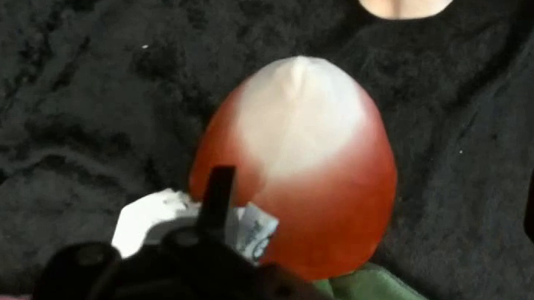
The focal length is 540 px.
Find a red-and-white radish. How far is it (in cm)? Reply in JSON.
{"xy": [305, 166], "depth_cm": 17.0}
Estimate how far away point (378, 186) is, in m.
0.18
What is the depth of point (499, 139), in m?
0.27
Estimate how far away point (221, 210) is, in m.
0.13
